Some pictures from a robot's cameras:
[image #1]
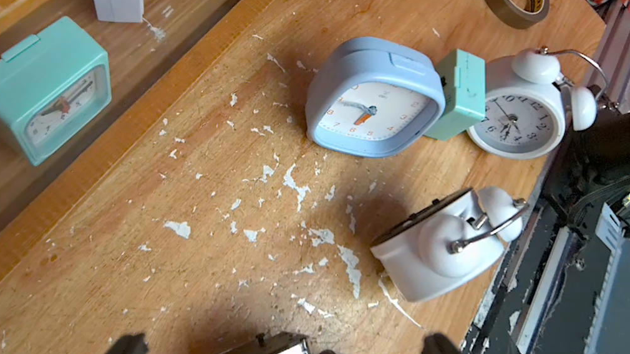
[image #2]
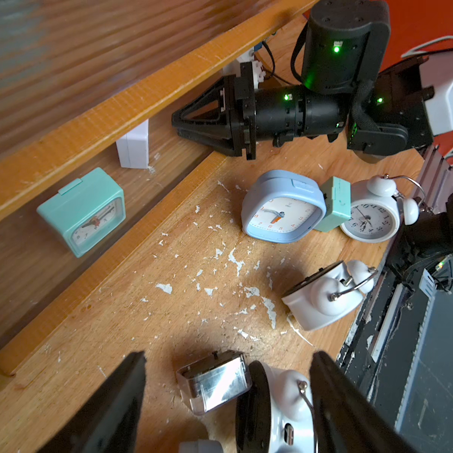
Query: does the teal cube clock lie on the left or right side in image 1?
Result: left
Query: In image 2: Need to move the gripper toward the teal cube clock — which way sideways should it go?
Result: left
